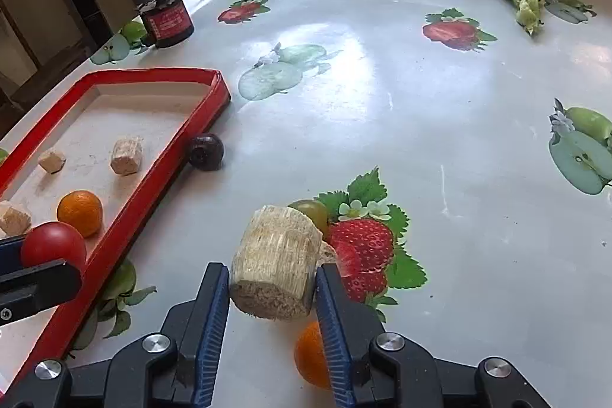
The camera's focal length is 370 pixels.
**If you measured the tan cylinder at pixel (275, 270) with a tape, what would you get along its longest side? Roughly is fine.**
About 4 centimetres

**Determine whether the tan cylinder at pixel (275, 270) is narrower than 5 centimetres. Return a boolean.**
True

